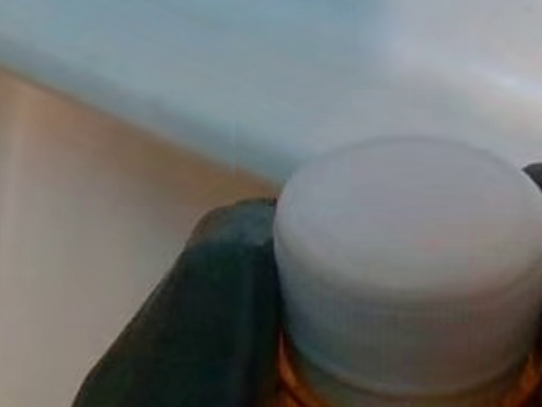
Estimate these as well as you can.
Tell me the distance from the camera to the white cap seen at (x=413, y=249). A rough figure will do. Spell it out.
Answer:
Seven centimetres.
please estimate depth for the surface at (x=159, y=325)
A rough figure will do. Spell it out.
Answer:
Seven centimetres.
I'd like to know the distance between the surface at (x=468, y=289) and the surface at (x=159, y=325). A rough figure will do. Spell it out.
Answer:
Three centimetres.
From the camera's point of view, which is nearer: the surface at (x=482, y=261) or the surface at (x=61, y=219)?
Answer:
The surface at (x=482, y=261).
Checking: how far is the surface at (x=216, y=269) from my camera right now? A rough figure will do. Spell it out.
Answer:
Seven centimetres.
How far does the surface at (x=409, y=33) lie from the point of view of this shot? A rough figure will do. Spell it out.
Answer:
Fifteen centimetres.
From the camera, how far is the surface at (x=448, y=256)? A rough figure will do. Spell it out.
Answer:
Seven centimetres.
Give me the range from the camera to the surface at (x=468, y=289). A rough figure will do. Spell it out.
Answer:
Seven centimetres.
